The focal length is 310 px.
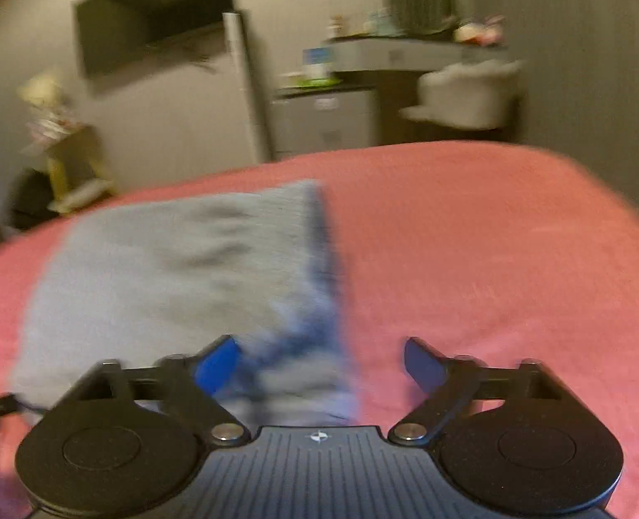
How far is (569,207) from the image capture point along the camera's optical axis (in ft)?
0.964

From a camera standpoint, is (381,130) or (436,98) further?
(381,130)

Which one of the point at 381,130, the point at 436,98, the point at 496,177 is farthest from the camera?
the point at 381,130

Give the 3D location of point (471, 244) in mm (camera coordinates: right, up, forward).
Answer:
(144, 15, 265)

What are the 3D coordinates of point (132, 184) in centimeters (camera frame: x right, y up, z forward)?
(-132.4, 54.1, 184.3)

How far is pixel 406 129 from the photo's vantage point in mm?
1475

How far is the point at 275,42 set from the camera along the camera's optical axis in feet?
4.664

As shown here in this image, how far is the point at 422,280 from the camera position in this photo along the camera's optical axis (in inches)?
9.30

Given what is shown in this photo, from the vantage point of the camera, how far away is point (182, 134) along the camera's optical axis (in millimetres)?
1739

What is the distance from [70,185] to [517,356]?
2527 millimetres

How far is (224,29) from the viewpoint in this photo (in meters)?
1.398

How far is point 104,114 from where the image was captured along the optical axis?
1.520 m

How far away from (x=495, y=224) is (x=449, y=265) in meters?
0.097

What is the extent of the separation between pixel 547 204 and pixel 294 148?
50.42 inches

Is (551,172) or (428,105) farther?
(428,105)

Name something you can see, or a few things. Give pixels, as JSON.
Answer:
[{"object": "pants", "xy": [171, 278]}]

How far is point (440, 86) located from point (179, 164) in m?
1.640

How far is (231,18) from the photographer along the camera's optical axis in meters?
1.150
